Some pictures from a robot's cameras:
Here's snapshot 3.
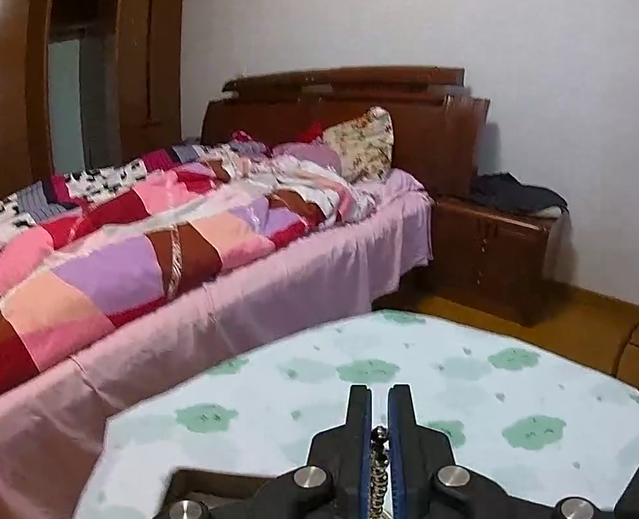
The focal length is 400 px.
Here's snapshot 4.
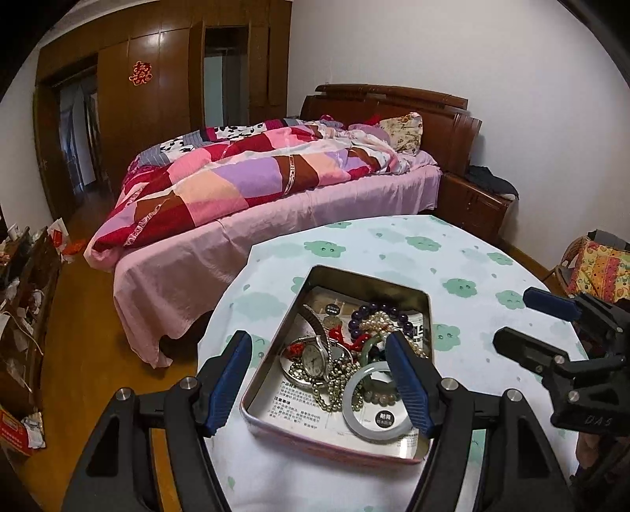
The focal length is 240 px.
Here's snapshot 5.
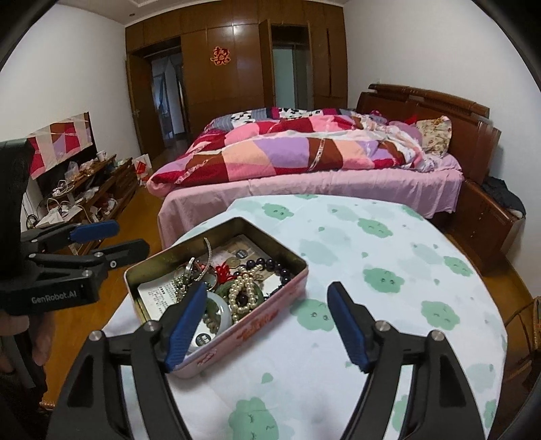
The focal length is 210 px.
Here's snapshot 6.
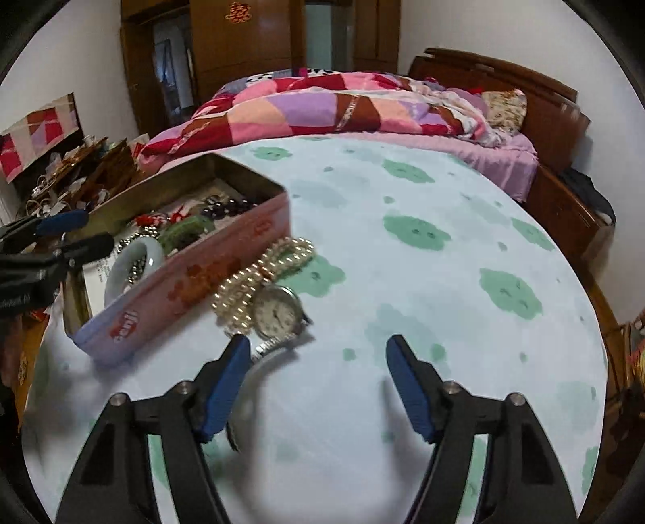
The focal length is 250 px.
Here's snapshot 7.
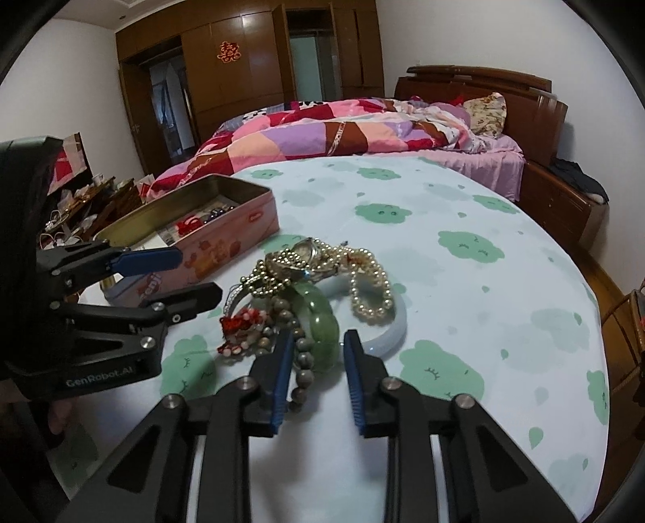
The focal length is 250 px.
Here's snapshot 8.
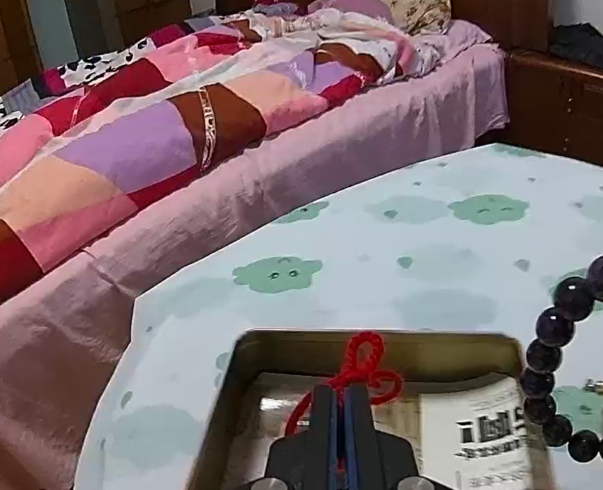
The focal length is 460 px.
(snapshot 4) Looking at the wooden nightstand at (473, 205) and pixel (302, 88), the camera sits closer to the wooden nightstand at (473, 205).
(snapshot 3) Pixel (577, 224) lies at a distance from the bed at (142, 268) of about 5.9 ft.
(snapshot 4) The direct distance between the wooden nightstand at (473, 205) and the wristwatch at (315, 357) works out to 5.3 ft.
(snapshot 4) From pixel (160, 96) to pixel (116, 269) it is 8.8 ft.
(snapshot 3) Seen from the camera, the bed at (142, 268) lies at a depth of 3.0 ft.
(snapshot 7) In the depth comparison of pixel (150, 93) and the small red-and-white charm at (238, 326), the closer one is the small red-and-white charm at (238, 326).
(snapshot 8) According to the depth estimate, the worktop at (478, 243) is 1.1 ft from the camera.
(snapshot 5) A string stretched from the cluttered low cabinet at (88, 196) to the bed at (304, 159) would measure 5.4 ft.
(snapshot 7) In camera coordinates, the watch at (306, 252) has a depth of 0.7 ft.
